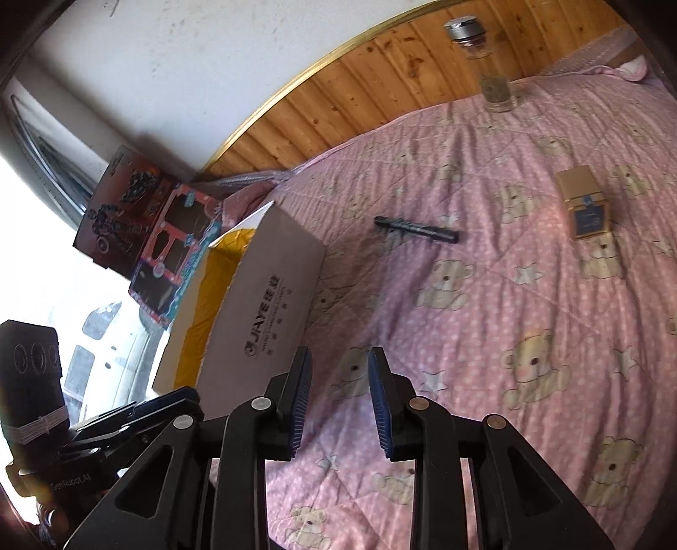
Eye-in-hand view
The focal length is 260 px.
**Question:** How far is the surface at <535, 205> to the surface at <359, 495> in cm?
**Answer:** 35

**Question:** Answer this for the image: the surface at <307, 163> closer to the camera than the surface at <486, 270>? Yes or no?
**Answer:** No

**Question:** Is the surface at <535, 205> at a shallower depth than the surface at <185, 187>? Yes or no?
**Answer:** Yes

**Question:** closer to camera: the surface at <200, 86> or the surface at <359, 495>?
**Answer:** surface at <359, 495>

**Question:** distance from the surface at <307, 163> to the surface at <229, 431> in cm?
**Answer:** 77

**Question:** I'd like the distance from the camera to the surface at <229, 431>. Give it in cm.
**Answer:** 6

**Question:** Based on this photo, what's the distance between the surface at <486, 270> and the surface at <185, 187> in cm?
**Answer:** 97

